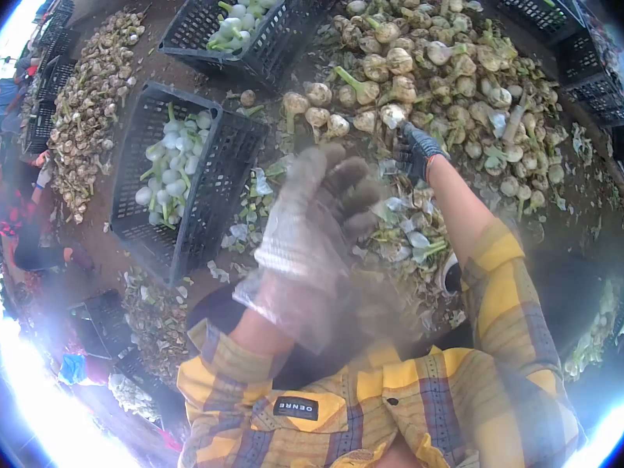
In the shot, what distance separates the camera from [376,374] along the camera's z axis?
0.859 ft

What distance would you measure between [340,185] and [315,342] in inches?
5.63

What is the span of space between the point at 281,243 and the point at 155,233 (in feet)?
2.122

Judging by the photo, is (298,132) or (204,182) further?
(298,132)

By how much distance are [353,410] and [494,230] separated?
26.8 cm

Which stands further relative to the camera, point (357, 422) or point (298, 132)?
point (298, 132)

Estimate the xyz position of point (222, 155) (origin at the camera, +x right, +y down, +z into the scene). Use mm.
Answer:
(-192, -168, 472)

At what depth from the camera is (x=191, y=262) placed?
0.573 meters

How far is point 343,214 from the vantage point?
229 millimetres

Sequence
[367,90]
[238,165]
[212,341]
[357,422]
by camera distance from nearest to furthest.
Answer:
[357,422]
[212,341]
[367,90]
[238,165]

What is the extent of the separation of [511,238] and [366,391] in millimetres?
250

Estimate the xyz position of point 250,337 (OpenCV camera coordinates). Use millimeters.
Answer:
(-56, 95, 203)

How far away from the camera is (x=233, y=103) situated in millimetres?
583

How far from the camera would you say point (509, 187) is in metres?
0.471

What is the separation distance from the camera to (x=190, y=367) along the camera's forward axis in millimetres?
225

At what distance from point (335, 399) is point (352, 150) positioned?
0.523 m

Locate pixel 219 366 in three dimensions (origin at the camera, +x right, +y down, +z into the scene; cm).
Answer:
(-9.9, 14.2, 21.6)

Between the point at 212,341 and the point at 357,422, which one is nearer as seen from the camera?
the point at 357,422

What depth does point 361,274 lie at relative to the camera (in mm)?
576

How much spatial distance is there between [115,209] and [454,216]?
79.3 centimetres

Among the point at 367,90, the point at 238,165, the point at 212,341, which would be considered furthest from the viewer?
the point at 238,165

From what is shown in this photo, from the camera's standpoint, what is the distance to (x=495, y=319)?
18.5 cm

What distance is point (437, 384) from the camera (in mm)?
196
